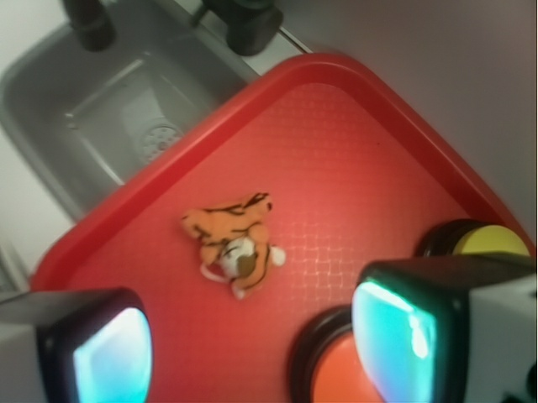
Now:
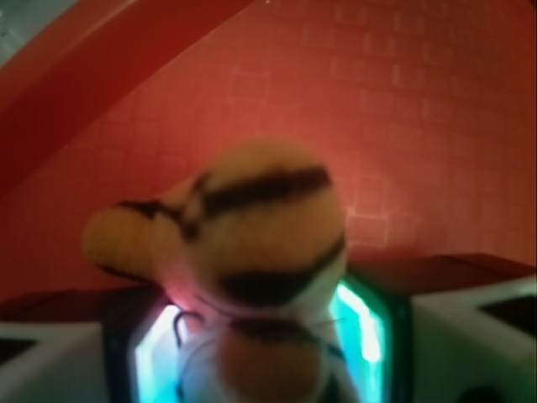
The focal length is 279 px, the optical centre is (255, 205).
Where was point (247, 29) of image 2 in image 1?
[228, 149]
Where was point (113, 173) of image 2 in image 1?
[183, 204]
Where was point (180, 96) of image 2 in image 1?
[205, 175]
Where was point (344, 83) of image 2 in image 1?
[264, 167]
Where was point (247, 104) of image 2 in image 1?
[230, 176]
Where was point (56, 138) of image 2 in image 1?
[160, 192]
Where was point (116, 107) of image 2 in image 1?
[181, 180]
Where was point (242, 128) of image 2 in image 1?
[229, 185]
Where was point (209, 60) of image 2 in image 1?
[215, 161]
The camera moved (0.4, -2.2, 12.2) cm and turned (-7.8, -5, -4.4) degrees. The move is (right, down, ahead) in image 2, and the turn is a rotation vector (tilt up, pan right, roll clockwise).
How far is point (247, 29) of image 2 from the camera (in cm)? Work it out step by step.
Same point in image 1: (228, 149)
Lens distortion: too large to triangulate
Estimated depth ≈ 7.1 cm
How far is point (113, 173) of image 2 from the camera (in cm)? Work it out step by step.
Same point in image 1: (183, 204)
Lens distortion: small
With the camera's turn undone = (183, 204) rotated by (7.8, 5, 4.4) degrees = (210, 162)
Shift in x = 210 - 113 = 97 px
Pixels from centre = 210 - 255 = -45 px
Depth = (focal length × move right - pixels from centre × move ahead) / shift = (279 × 0.4 - (-45) × 12.2) / 97 = (111.6 - (-549)) / 97 = 660.6 / 97 = 6.8 cm
